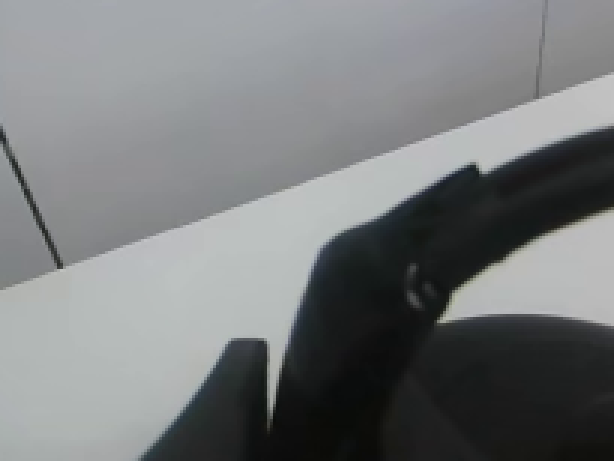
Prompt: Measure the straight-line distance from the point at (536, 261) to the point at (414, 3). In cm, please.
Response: 21.8 cm

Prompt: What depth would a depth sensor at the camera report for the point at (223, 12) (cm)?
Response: 50.0 cm

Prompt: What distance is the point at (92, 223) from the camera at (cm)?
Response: 55.3 cm

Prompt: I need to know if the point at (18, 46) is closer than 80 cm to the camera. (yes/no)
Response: Yes

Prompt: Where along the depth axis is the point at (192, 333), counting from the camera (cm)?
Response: 39.9 cm

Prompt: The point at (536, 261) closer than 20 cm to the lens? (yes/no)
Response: No

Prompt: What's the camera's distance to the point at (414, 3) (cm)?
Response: 55.2 cm

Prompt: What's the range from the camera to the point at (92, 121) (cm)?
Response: 50.7 cm

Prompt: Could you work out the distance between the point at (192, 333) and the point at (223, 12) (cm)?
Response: 19.6 cm

